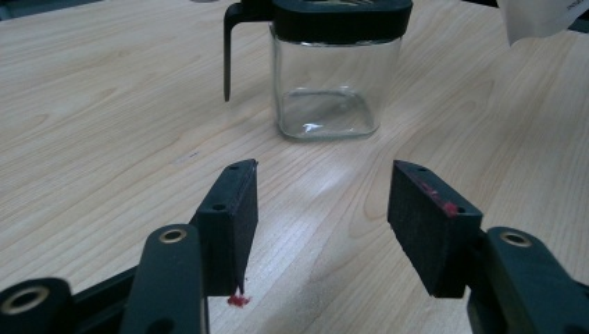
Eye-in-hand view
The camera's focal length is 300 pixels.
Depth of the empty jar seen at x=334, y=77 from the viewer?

17.1 centimetres

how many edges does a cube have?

A cube has 12 edges.

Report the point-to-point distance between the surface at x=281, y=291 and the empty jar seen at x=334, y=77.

11.6 centimetres

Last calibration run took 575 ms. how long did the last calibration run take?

It took 575 ms.

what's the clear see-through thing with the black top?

a glass jar

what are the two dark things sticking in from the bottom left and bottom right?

They're the gripper's fingers.

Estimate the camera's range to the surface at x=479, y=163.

18.9 centimetres

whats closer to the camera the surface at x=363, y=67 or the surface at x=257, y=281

the surface at x=257, y=281

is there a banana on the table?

No, there's no banana in view.

